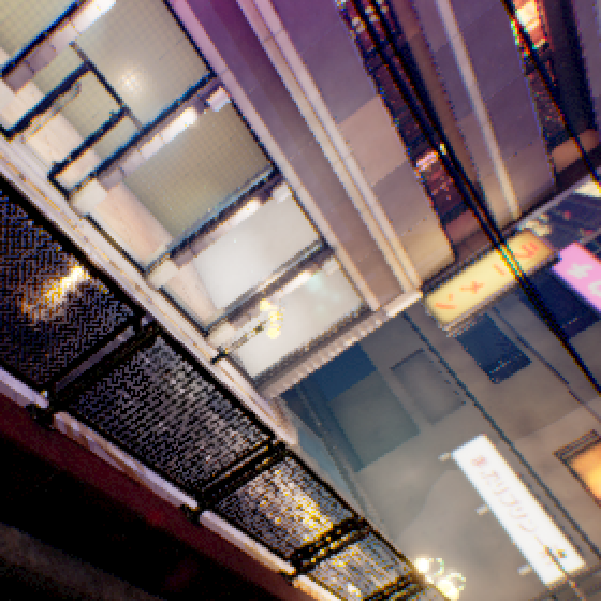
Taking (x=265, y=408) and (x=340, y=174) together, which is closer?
(x=340, y=174)

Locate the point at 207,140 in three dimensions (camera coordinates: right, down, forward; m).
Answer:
(-3.35, -5.25, 24.08)

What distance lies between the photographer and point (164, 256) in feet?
57.6

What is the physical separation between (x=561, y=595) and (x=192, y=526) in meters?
20.9

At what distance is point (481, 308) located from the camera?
19.8m

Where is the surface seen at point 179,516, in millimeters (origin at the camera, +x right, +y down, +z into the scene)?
(-1260, 2242, 6742)

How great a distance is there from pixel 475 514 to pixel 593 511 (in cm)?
390

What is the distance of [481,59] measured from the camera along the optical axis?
56.9 feet

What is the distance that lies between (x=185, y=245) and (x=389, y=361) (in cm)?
1721

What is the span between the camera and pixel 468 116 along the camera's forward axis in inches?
714

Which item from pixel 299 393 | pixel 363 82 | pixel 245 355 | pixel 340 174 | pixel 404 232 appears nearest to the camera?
pixel 363 82

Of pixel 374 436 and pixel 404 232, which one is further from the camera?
pixel 374 436

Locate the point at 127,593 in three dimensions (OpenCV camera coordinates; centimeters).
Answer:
(-172, 294, 635)

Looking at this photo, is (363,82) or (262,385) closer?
(363,82)

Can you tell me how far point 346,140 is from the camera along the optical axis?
17.1 meters

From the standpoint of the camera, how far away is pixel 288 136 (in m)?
16.6

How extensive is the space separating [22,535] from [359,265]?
1520 centimetres

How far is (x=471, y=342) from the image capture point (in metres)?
32.3

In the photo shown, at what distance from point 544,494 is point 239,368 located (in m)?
12.7

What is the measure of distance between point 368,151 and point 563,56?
617 centimetres

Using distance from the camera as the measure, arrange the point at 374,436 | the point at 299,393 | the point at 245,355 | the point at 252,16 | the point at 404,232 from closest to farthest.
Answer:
the point at 252,16
the point at 404,232
the point at 245,355
the point at 299,393
the point at 374,436

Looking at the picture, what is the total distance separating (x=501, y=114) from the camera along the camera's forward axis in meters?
18.5

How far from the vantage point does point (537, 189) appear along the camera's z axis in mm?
20528
